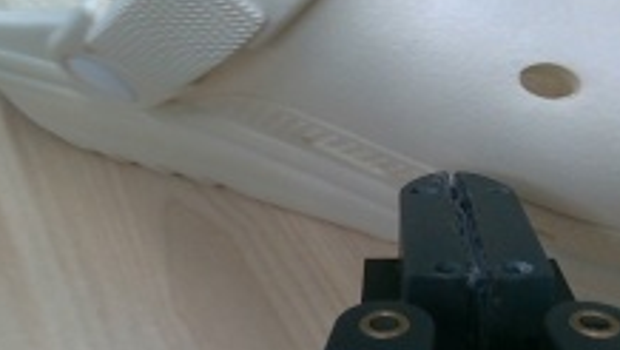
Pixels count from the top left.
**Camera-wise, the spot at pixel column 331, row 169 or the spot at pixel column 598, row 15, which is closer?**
the spot at pixel column 598, row 15

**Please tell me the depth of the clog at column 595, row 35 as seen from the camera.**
9.6 cm

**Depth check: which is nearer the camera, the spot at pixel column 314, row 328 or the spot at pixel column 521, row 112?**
the spot at pixel column 521, row 112

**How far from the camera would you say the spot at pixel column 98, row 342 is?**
17.5 cm

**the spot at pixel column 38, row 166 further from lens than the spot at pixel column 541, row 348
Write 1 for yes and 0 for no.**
1

